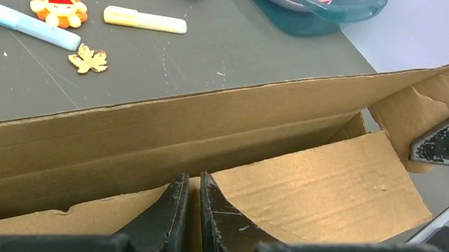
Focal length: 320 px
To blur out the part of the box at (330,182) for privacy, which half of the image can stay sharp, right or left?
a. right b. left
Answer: b
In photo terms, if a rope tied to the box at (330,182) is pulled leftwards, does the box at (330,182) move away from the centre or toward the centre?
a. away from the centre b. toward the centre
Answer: b
